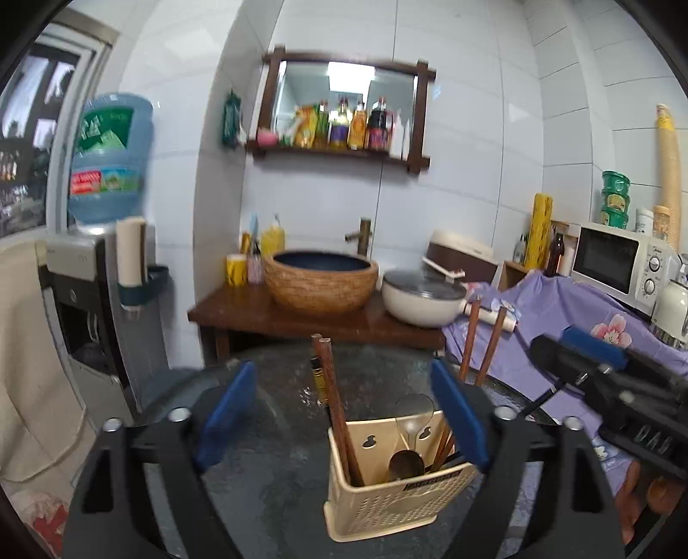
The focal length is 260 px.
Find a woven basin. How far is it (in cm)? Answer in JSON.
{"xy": [311, 282], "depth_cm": 71.9}
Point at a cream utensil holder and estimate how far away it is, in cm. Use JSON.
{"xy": [383, 507], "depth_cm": 16.4}
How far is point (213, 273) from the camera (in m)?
0.88
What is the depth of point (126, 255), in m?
0.49
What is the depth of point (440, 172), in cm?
103.2
